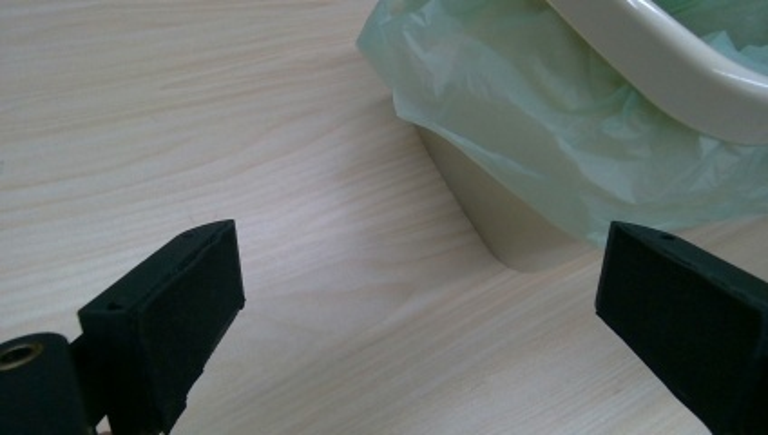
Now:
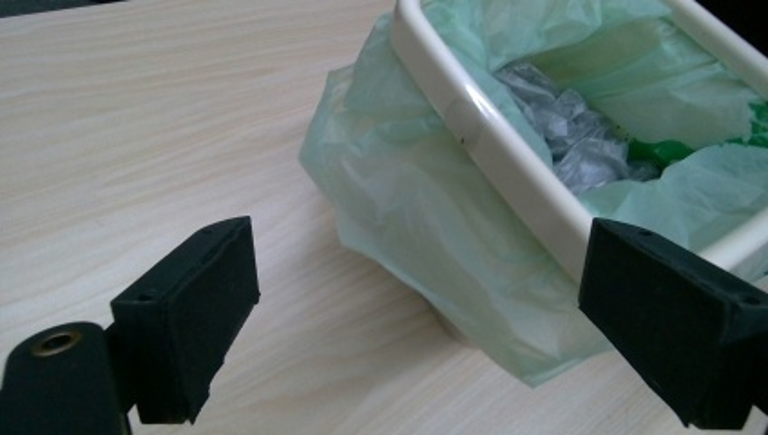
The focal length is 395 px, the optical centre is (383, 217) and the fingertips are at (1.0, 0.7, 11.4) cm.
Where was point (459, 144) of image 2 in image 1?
out of view
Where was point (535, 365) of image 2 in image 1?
[604, 216]
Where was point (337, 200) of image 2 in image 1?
[394, 80]
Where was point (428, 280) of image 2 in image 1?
[488, 141]
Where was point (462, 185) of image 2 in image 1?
[535, 35]
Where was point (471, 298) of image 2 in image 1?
[538, 150]
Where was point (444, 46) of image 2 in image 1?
out of view
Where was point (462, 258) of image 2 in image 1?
[531, 107]
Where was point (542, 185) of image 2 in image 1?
[633, 4]
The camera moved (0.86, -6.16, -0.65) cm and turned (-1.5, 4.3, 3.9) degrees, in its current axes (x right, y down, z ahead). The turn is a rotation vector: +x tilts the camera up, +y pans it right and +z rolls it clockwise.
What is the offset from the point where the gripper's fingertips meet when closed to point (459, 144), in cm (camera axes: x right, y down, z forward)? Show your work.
In image 1: out of view, so can't triangulate
Estimated depth ~ 14.6 cm
Right of the camera = (x - centre x) * depth / focal length = (459 - 383) * 14.6 / 395 = 2.8 cm
Down from the camera = (y - centre y) * depth / focal length = (144 - 217) * 14.6 / 395 = -2.7 cm
From the fingertips = (right, down, depth) - fingertips = (2.8, -2.7, 14.6) - (1.0, 0.7, 11.4) = (1.8, -3.4, 3.2) cm
If I closed now, would that point be between the fingertips? no
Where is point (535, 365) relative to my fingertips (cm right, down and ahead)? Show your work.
In image 1: (604, 216)
Lens distortion: small
With the camera's turn undone = (604, 216) rotated by (1.5, -4.3, -3.9) degrees = (566, 192)
Disparity in y = 192 - 365 = -173 px
Pixels from centre = 192 - 217 = -25 px
Depth = (focal length * move down - pixels from centre * move ahead) / disparity = (395 * (-6.16) - (-25) * (-0.65)) / (-173) = (-2433.2 - 16.25) / (-173) = -2449.45 / (-173) = 14.2 cm
Right of the camera = (x - centre x) * depth / focal length = (535 - 383) * 14.2 / 395 = 5.5 cm
Down from the camera = (y - centre y) * depth / focal length = (365 - 217) * 14.2 / 395 = 5.3 cm
From the fingertips = (right, down, depth) - fingertips = (5.5, 5.3, 14.2) - (1.0, 0.7, 11.4) = (4.5, 4.6, 2.8) cm
If I closed now, would that point be between the fingertips? no
